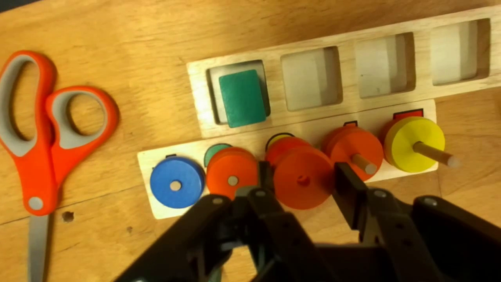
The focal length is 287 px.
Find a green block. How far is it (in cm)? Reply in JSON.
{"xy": [242, 97], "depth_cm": 17.5}
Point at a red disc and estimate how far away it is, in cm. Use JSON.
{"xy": [284, 146], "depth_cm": 18.3}
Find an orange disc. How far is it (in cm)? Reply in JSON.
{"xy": [303, 193], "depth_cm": 16.5}
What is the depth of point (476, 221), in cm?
10.7
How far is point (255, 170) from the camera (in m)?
0.189
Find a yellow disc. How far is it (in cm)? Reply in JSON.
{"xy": [407, 144], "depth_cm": 18.7}
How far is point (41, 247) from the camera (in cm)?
22.8
